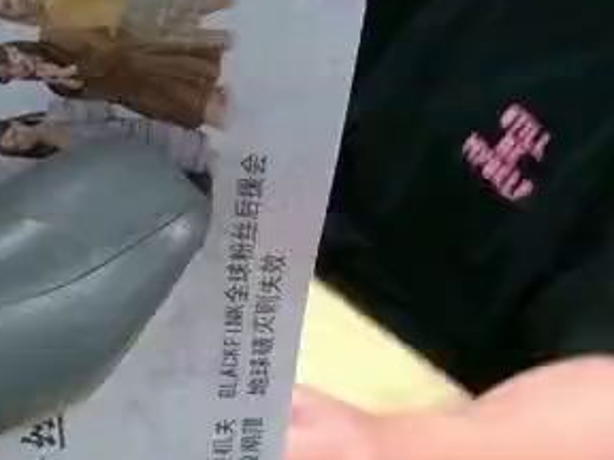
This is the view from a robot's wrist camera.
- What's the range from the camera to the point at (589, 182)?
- 62.5 cm.
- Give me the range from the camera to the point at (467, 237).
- 66.4 cm.
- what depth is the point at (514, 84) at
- 65.5 cm.
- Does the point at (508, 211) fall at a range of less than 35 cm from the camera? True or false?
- False.
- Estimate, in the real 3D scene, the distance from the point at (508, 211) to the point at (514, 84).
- 8.7 cm.
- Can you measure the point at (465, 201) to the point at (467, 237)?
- 2.5 cm.
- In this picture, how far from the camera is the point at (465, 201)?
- 66.3 cm.
